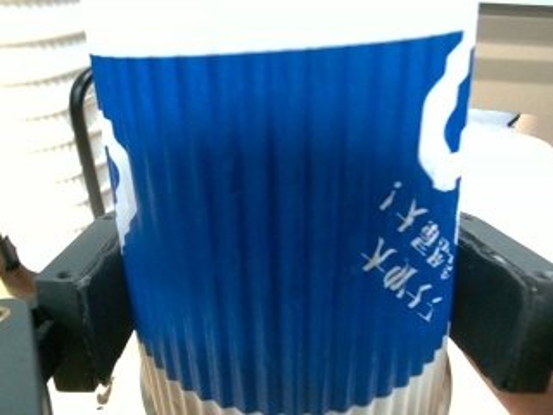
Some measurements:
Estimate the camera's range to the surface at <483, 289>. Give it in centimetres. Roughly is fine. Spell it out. seven centimetres
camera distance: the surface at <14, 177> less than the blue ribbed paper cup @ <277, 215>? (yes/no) no
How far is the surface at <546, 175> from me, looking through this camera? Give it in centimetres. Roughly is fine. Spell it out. thirty-eight centimetres
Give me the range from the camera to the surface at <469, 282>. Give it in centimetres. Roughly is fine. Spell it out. eight centimetres
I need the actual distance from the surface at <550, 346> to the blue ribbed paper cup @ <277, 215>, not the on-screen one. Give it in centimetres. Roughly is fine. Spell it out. six centimetres
